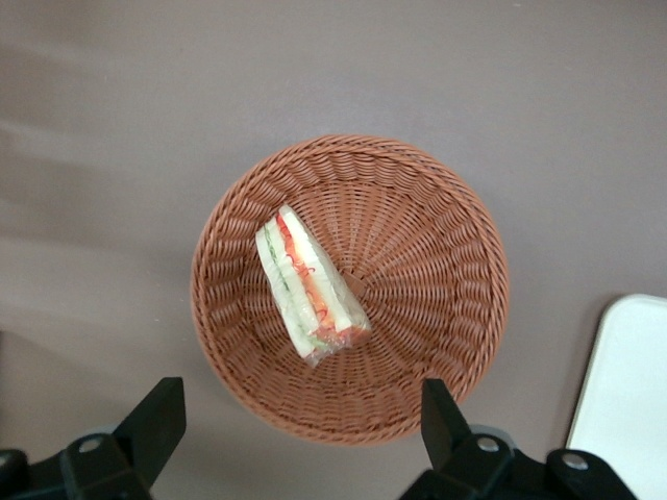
what's the forward distance to the basket located at <438, 271> from the fingertips along the gripper's pointing direction
No need to be exact.
approximately 25 cm
Sideways move to line up with the basket located at <438, 271>, please. No need to be exact.
right: 12 cm
